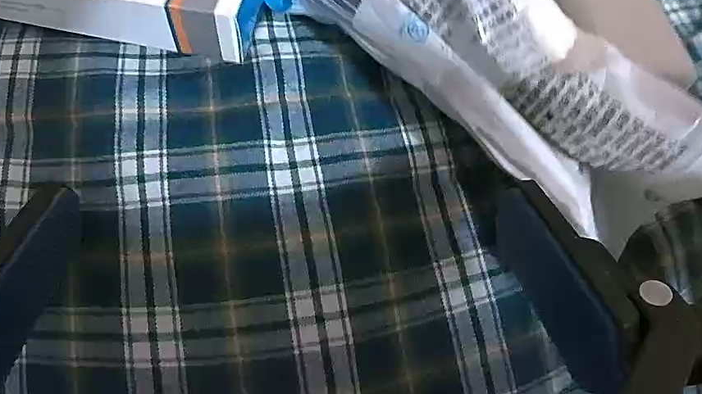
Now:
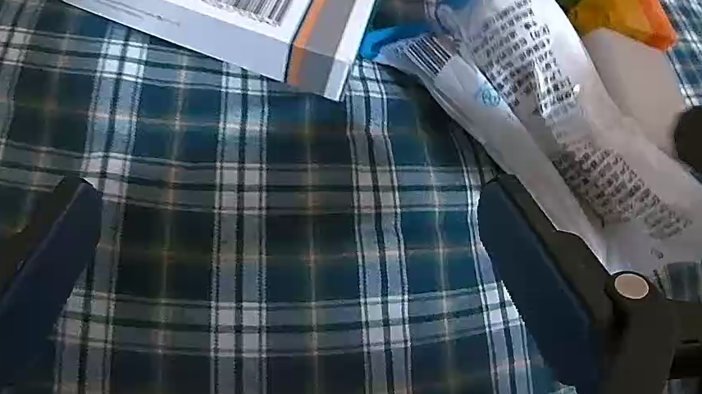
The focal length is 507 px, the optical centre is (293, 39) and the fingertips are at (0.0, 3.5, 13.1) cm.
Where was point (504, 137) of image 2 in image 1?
[445, 78]
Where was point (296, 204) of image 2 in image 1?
[203, 190]
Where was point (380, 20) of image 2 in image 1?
out of view
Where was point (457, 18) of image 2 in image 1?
out of view
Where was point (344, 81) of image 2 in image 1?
[246, 42]
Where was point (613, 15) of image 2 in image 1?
out of view
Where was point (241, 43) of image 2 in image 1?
[121, 17]
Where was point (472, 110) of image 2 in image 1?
[400, 49]
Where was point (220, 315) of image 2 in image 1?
[132, 322]
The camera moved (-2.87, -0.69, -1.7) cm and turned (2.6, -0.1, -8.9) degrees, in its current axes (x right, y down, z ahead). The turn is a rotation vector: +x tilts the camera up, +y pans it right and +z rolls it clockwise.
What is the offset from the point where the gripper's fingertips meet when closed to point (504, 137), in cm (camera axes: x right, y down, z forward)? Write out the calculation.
Same point in image 1: (445, 78)
Lens distortion: too large to triangulate
Depth by eye: about 13.8 cm
Right of the camera: about 6.2 cm
Down from the camera: about 2.9 cm
Offset = (right, down, depth) - fingertips = (6.2, 2.9, 13.8) - (0.0, 3.5, 13.1) = (6.2, -0.6, 0.7) cm
Would closing now pinch that exact spot? no
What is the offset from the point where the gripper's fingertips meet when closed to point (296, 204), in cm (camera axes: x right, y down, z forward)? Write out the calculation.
Same point in image 1: (203, 190)
Lens distortion: small
With the camera's turn undone = (203, 190) rotated by (-2.6, 0.1, 8.9) degrees = (178, 199)
Parallax in x = 178 - 296 = -118 px
Pixels from centre = 178 - 293 = -115 px
Depth = (focal length * move right - pixels from centre * move ahead) / parallax = (507 * (-2.87) - (-115) * (-1.7)) / (-118) = (-1455.09 - 195.5) / (-118) = -1650.59 / (-118) = 14.0 cm
Right of the camera: about 0.1 cm
Down from the camera: about 4.8 cm
Offset = (right, down, depth) - fingertips = (0.1, 4.8, 14.0) - (0.0, 3.5, 13.1) = (0.1, 1.3, 0.9) cm
Would closing now pinch that exact spot? maybe
